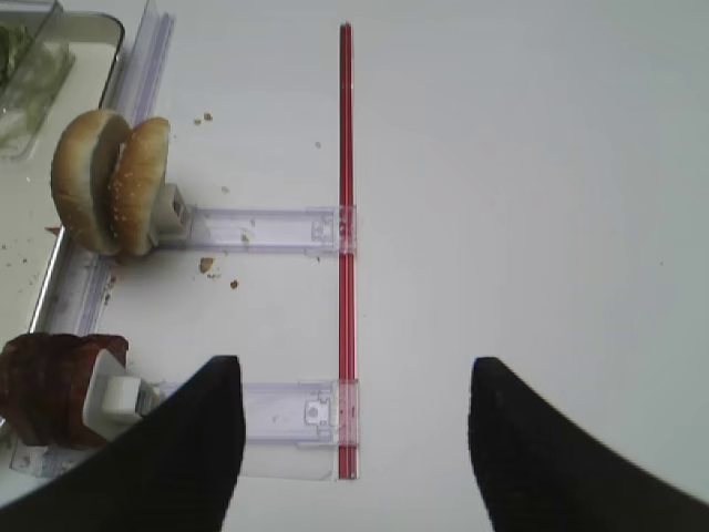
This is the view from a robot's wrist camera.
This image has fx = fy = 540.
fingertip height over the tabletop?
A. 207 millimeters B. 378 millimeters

A

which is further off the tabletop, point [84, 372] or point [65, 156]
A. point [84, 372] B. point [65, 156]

B

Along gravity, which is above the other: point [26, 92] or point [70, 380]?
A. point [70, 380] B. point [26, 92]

A

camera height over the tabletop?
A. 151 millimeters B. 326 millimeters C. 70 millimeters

B

